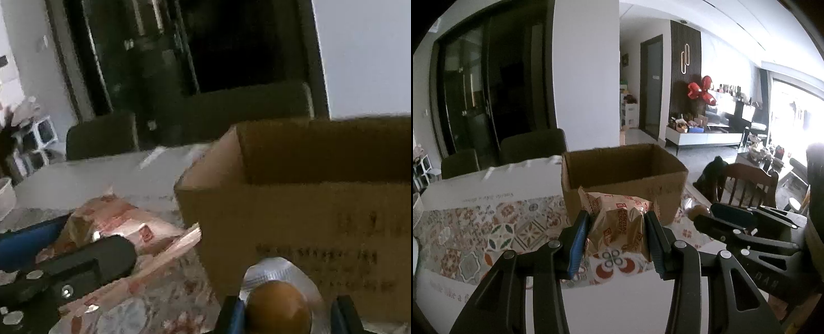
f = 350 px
Seen from the camera, the point at <308, 248> lies at a depth of 26 cm.
Of the point at <30, 35> and the point at <351, 87>, the one with the larger depth is the point at <30, 35>.
The point at <410, 273> sits 22 cm from the camera.
The point at <395, 282> sits 23 cm from the camera.
From where the picture was taken, the point at <82, 329> is about 39 cm away.
The point at <118, 71> has a depth from the camera of 202 cm.
